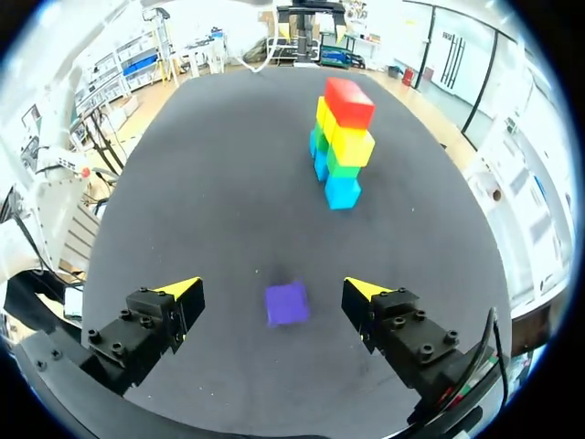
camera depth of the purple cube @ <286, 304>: 5 in
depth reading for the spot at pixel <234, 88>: 16 in
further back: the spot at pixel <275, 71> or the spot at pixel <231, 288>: the spot at pixel <275, 71>
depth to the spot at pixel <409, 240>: 8 in
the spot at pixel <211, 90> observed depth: 17 in
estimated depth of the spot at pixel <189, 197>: 9 in
